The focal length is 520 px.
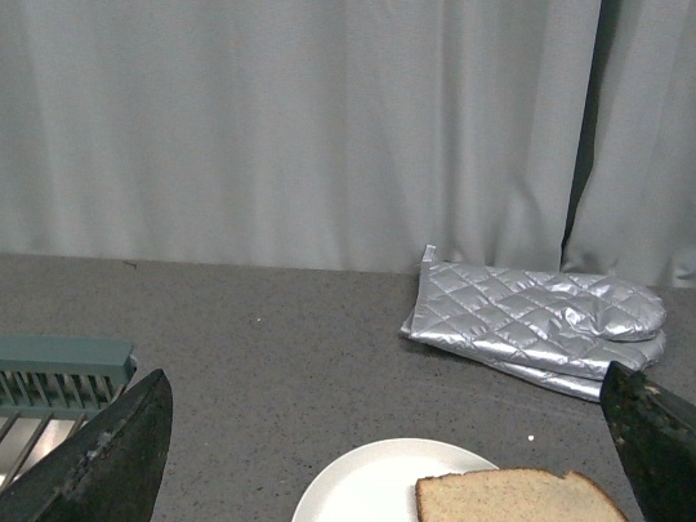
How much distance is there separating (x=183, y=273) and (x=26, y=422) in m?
0.24

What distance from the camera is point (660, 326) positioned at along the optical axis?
53.0cm

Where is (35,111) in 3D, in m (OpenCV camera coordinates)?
(-0.353, -0.169, 0.574)

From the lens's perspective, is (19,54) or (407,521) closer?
(407,521)

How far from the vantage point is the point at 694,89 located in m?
0.55

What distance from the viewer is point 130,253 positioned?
2.175 feet

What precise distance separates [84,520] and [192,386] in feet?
1.40

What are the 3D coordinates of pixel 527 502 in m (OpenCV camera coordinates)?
(0.126, 0.169, 0.355)

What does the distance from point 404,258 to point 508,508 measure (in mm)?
350

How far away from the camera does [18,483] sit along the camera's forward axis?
6.6 cm

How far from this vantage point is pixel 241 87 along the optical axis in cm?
55.6

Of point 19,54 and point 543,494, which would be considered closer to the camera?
point 543,494

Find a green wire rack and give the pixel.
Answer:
[17, 383]

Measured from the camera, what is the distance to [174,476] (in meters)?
0.39

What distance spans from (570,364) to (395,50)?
352mm

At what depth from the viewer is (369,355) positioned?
20.54 inches

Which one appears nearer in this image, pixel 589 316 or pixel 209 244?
pixel 589 316

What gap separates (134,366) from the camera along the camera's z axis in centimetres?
46.1
